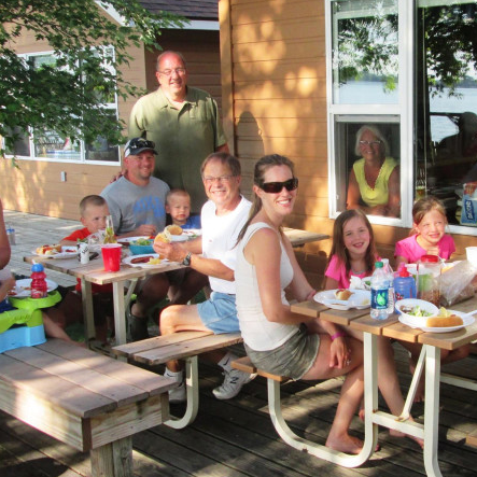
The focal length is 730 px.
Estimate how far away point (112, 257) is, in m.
3.82
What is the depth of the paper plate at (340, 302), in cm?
307.2
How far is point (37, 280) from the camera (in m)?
3.46
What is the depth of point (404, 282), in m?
3.08
